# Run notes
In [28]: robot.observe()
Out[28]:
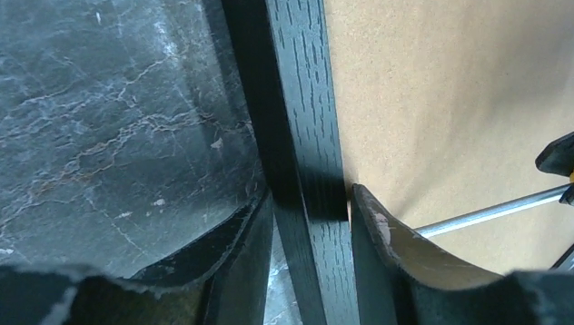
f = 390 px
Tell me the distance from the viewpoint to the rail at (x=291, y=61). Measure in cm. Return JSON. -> {"value_cm": 11.5}
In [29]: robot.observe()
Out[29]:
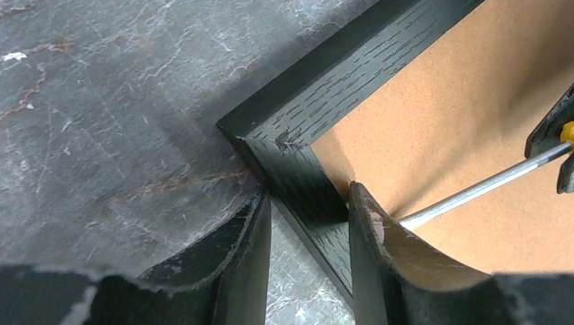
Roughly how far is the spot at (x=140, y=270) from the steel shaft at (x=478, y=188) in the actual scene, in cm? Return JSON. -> {"value_cm": 13.9}
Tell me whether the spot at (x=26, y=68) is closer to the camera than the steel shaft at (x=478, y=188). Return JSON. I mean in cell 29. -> {"value": true}
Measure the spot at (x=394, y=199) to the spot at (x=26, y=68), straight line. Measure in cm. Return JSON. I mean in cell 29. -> {"value_cm": 13.6}
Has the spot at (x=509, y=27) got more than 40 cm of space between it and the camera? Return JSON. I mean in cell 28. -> {"value": false}
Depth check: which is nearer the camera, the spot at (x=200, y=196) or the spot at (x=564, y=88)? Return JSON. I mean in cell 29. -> {"value": "spot at (x=200, y=196)"}
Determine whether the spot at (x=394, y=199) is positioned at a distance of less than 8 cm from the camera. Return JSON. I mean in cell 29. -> {"value": false}
